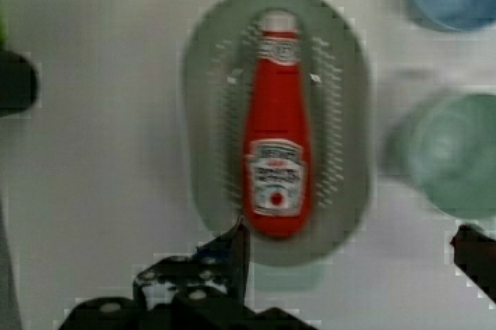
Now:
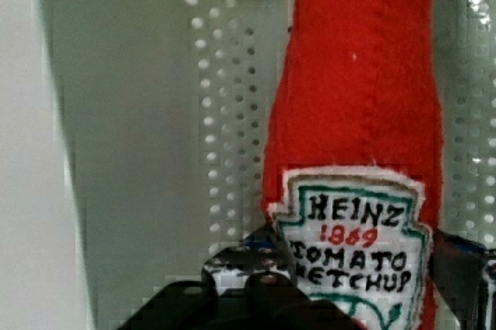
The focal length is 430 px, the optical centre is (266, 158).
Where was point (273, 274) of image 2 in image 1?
on the gripper
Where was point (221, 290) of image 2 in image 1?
on the gripper
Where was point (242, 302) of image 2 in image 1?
on the gripper
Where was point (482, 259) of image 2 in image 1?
on the gripper
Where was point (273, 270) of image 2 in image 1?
on the gripper
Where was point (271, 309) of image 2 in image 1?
on the gripper
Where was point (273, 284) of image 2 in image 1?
on the gripper
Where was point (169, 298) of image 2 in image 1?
on the gripper
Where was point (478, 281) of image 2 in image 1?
on the gripper
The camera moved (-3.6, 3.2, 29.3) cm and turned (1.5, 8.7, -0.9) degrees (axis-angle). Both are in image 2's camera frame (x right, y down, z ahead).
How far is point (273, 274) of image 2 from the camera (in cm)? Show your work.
In image 1: it moves with the camera, so can't triangulate
Depth ≈ 11.2 cm
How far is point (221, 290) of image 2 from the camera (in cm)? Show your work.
In image 1: it moves with the camera, so can't triangulate
Depth ≈ 11.3 cm
